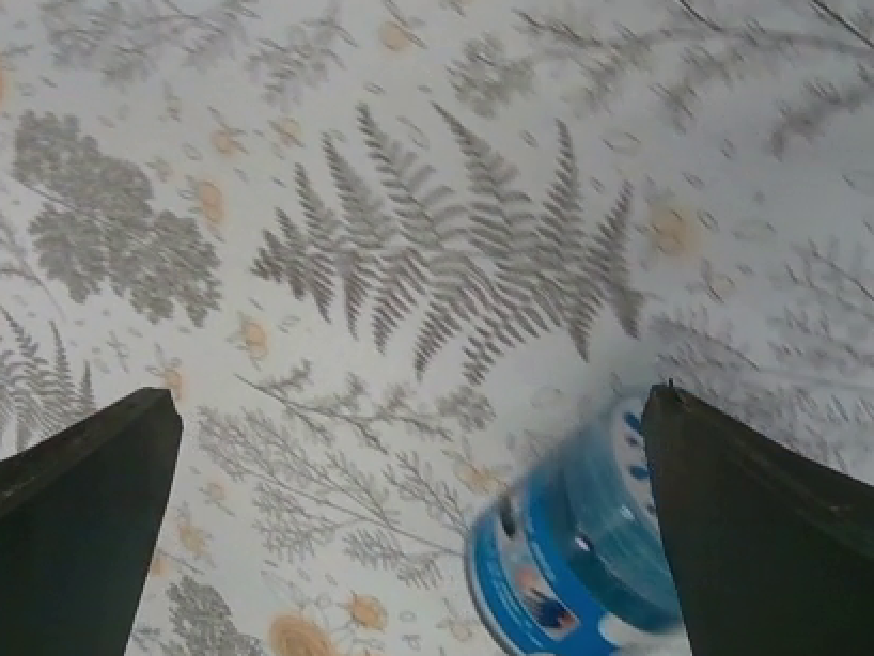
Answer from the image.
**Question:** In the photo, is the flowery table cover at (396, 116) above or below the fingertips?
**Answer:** above

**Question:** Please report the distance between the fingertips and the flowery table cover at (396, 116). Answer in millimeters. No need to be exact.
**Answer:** 157mm

